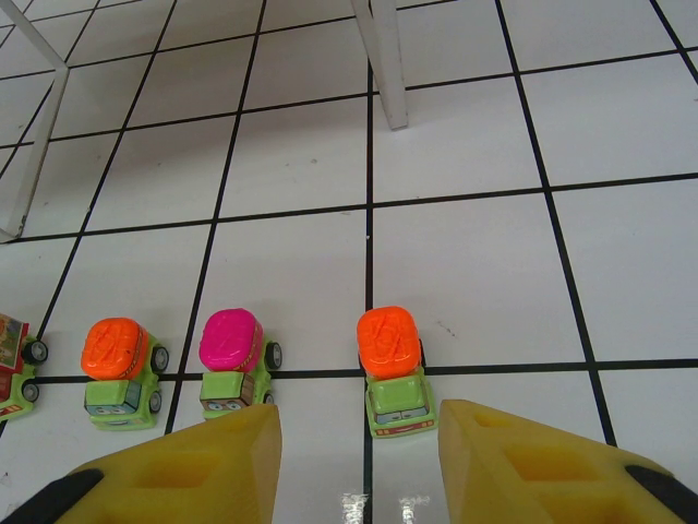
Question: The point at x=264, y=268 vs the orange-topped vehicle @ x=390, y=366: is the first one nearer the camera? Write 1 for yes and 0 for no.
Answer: 0

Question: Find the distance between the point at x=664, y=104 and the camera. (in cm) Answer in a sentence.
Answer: From the viewpoint of this photo, the point at x=664, y=104 is 25 cm away.

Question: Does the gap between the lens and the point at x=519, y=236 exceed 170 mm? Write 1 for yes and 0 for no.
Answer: 1

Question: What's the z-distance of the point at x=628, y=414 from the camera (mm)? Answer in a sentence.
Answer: The depth of the point at x=628, y=414 is 178 mm.

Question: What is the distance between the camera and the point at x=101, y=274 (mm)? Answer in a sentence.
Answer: From where the picture was taken, the point at x=101, y=274 is about 271 mm away.

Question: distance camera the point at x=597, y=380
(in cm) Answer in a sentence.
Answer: Along the camera's viewing axis, the point at x=597, y=380 is 19 cm out.

